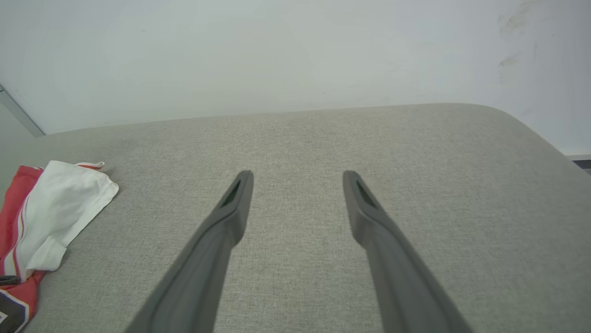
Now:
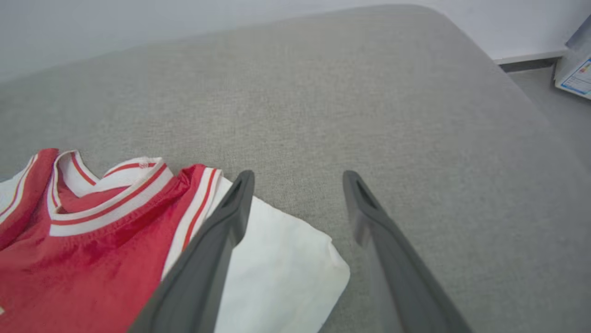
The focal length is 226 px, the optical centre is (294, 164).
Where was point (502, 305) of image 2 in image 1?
out of view
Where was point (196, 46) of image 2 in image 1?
[299, 121]
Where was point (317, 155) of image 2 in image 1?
[433, 228]
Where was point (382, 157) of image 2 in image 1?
[497, 238]
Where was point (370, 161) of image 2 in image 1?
[486, 240]
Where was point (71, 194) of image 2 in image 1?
hidden
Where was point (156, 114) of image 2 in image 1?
[275, 171]
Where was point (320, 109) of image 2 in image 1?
[426, 187]
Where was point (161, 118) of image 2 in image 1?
[280, 175]
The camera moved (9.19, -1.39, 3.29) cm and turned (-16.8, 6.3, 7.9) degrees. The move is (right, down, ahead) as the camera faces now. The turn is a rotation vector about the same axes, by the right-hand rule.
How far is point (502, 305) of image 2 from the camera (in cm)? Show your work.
Match in image 1: out of view, so can't triangulate
Depth by eye ≈ 13.7 cm
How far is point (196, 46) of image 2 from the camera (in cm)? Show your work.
Match in image 1: (299, 121)
Lens distortion: small
Corrected for the turn = (299, 121) rotated by (16.8, -6.3, -7.9) degrees = (262, 47)
Disparity in x = 262 − 196 = 66 px
Pixels from centre = 262 − 294 = -32 px
Depth = (focal length × move right − pixels from centre × move ahead) / disparity = (226 × 9.19 − (-32) × 3.29) / 66 = (2076.94 − (-105.28)) / 66 = 2182.22 / 66 = 33.1 cm
